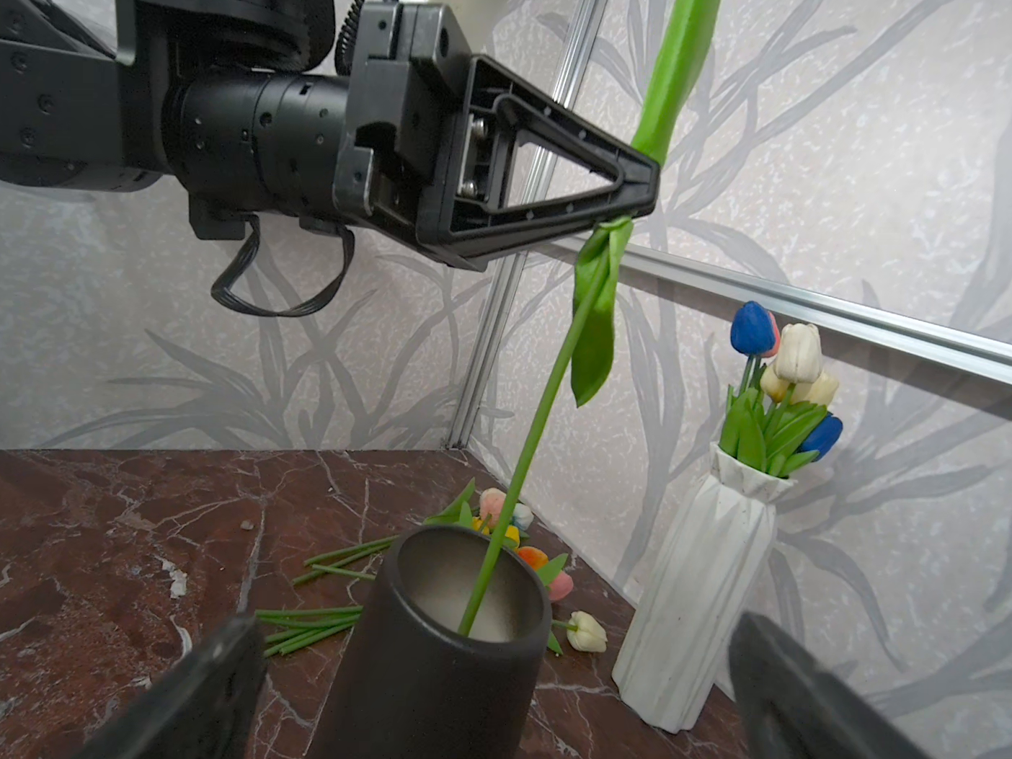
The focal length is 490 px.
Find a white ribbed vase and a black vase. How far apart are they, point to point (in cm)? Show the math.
White ribbed vase: at (713, 557), depth ≈ 41.5 cm
Black vase: at (424, 713), depth ≈ 17.1 cm
Gap across the image ≈ 21.7 cm
Depth gap = 41.5 - 17.1 = 24.4 cm
Distance = sqrt(gap across the image^2 + depth gap^2) = sqrt(21.7^2 + 24.4^2) = 32.7 cm
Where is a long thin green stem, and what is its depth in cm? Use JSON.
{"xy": [602, 272], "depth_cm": 18.4}
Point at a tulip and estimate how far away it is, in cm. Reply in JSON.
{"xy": [794, 365], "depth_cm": 37.8}
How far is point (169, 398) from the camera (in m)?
0.647
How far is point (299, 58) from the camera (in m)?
0.210
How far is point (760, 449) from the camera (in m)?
0.400
